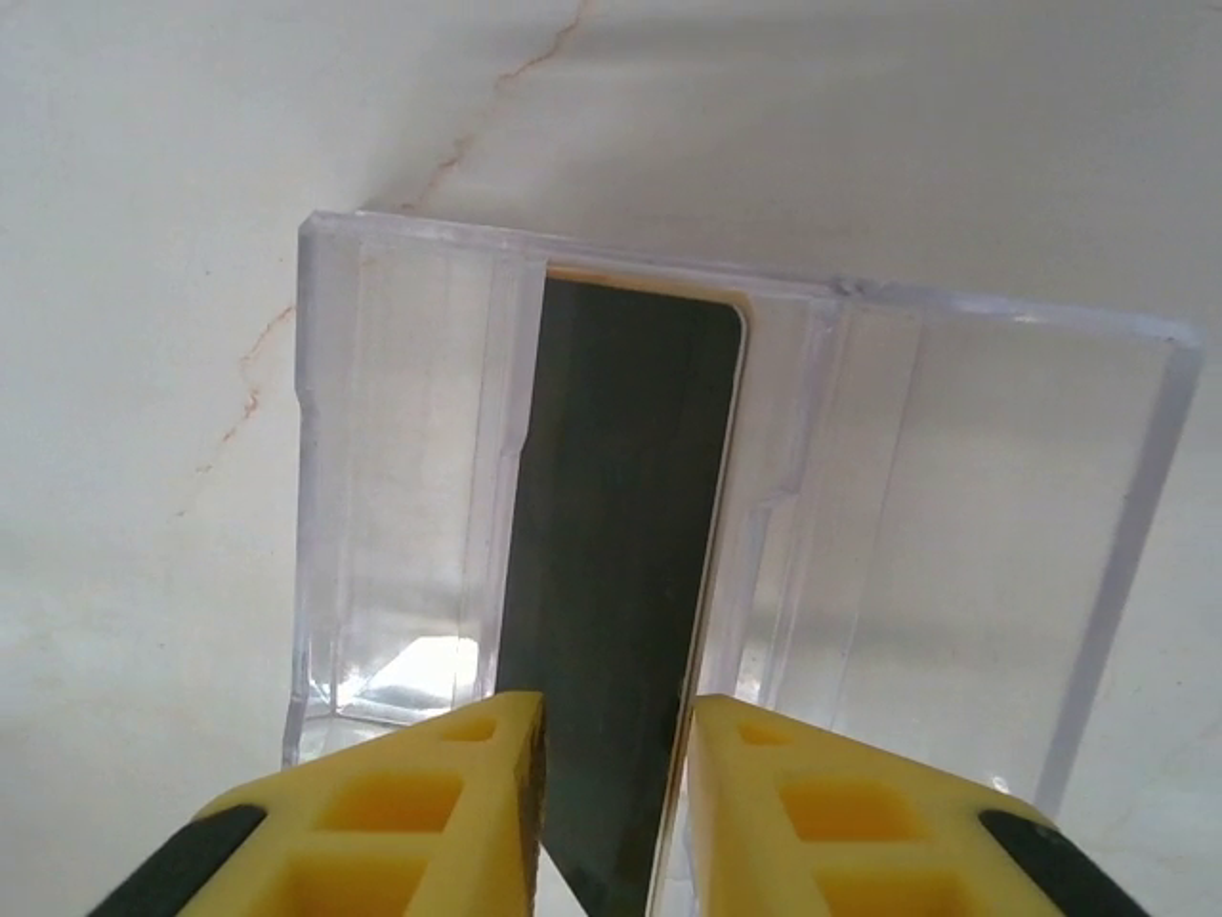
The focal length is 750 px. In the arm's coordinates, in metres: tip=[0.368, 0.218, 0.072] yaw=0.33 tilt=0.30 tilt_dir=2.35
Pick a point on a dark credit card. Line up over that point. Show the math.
Dark credit card: at (621, 497)
Going straight down, the gripper lands at: (631, 671)
Offset right in the picture ≈ -0.002 m
Offset up in the picture ≈ 0.024 m
Picture right, in the arm's axes = (cos(yaw), sin(yaw)) = (cos(0.33), sin(0.33)) = (0.946, 0.324)
Picture up, in the arm's axes = (-sin(yaw), cos(yaw)) = (-0.324, 0.946)
Move = offset right · picture right + offset up · picture up = -0.002 · (0.946, 0.324) + 0.024 · (-0.324, 0.946) = (-0.010, 0.022) m
Goal = tip + move = (0.368, 0.218) + (-0.010, 0.022) = (0.358, 0.240) m
Distance to move = √((-0.010)² + 0.022²) = 0.024 m
Lined up already (within 0.02 m)? 0.024 ≥ 0.02, so no
